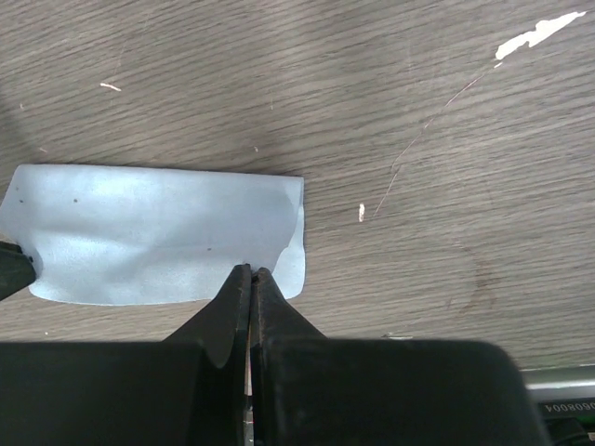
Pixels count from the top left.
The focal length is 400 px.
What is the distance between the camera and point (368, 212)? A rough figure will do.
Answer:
About 18 centimetres from the camera.
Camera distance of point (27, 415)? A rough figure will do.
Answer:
It's about 3 centimetres away.
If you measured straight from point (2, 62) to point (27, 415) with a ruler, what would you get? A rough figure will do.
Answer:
They're about 20 centimetres apart.
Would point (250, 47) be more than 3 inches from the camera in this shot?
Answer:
Yes.
